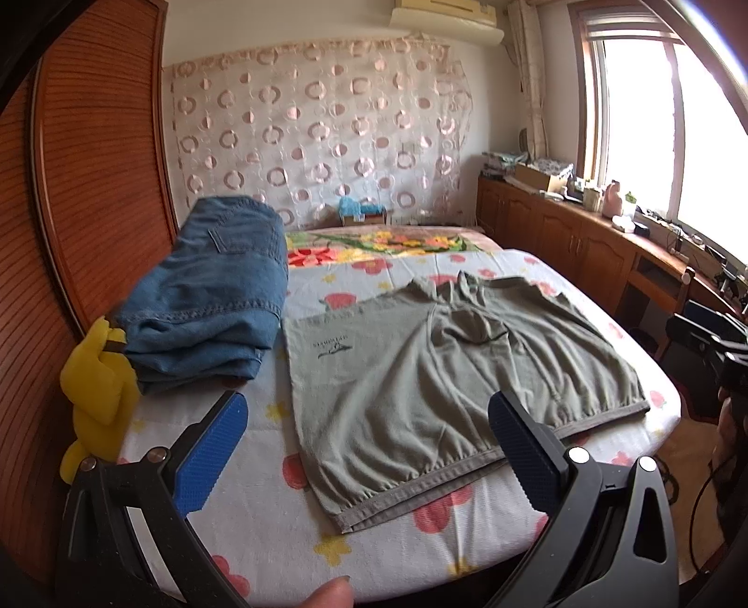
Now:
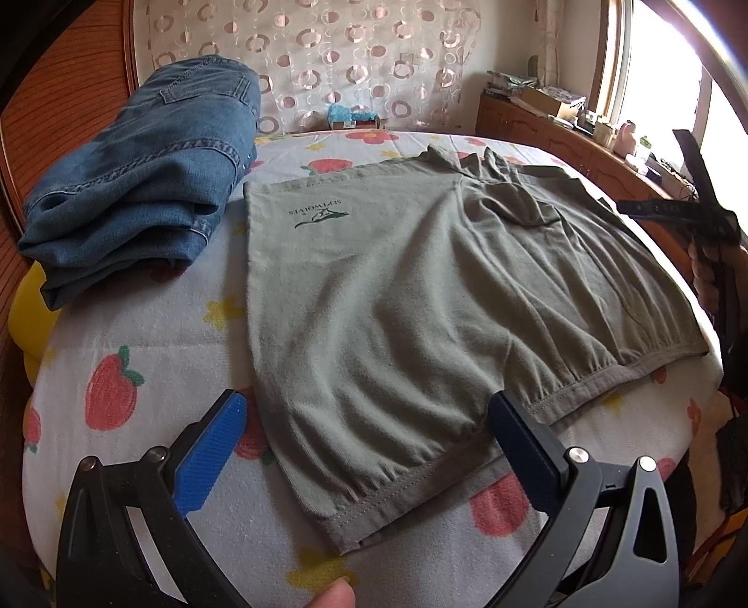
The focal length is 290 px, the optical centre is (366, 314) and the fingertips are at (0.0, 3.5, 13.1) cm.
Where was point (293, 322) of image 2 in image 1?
[320, 420]
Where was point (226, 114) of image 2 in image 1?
[268, 275]
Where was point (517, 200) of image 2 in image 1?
[472, 324]
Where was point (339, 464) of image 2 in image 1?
[343, 489]
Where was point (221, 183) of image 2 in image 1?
[272, 332]
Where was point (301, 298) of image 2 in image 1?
[324, 406]
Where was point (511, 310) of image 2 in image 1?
[447, 410]
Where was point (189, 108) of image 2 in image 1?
[241, 267]
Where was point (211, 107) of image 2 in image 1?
[257, 269]
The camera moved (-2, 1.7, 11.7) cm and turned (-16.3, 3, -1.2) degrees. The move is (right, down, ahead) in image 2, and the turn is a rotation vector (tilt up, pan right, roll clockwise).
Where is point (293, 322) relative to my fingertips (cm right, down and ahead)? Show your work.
In image 1: (320, 420)
Lens distortion: too large to triangulate
Estimated depth ≈ 13.7 cm
Right of the camera ≈ -3.6 cm
Down from the camera ≈ 0.4 cm
Offset = (right, down, depth) - fingertips = (-3.6, 0.4, 13.7) - (0.0, 3.5, 13.1) = (-3.6, -3.1, 0.6) cm
Would the fingertips close on that exact spot? no
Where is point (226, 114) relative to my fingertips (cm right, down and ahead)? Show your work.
In image 1: (268, 275)
Lens distortion: too large to triangulate
Estimated depth ≈ 14.9 cm
Right of the camera ≈ -9.9 cm
Down from the camera ≈ -14.0 cm
Offset = (right, down, depth) - fingertips = (-9.9, -14.0, 14.9) - (0.0, 3.5, 13.1) = (-9.9, -17.5, 1.8) cm
Would the fingertips close on that exact spot? no
